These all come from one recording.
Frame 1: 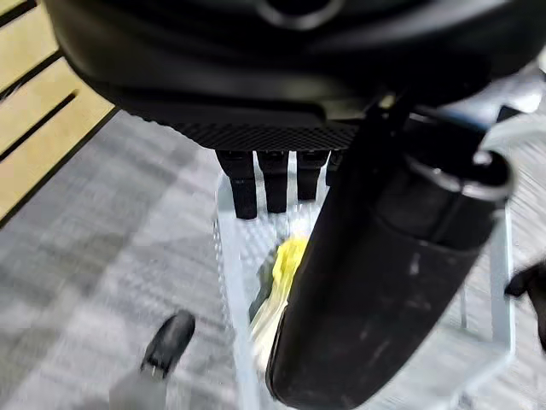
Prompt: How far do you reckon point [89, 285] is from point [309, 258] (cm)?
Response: 68.2 cm.

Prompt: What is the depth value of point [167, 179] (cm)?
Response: 71.0 cm.

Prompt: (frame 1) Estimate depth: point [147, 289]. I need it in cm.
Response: 60.4 cm.

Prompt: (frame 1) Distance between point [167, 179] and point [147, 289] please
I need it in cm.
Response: 29.0 cm.

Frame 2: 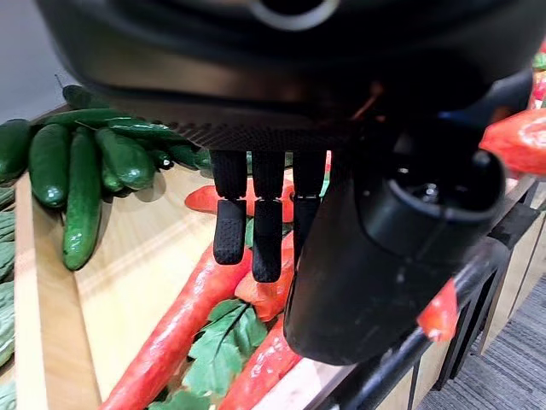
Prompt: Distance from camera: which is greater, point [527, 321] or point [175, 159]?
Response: Point [527, 321].

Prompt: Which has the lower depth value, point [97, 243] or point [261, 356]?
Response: Point [261, 356].

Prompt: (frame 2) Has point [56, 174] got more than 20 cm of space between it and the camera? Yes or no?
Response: Yes.

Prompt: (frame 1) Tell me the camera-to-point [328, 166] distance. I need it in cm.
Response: 13.9 cm.

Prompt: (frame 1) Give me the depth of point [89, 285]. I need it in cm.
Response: 57.1 cm.

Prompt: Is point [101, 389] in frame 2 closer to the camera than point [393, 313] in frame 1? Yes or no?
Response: No.

